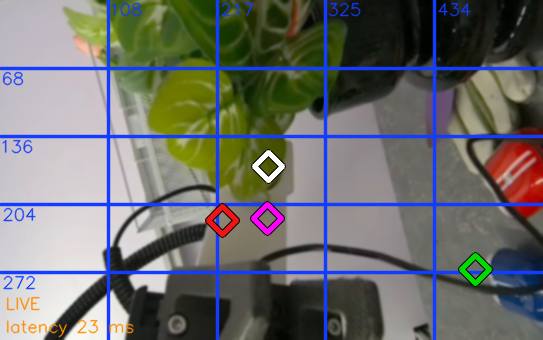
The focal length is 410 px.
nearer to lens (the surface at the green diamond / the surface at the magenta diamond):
surface at the magenta diamond
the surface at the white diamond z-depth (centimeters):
18.4
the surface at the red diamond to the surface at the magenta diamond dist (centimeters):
2.1
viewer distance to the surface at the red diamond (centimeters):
18.2
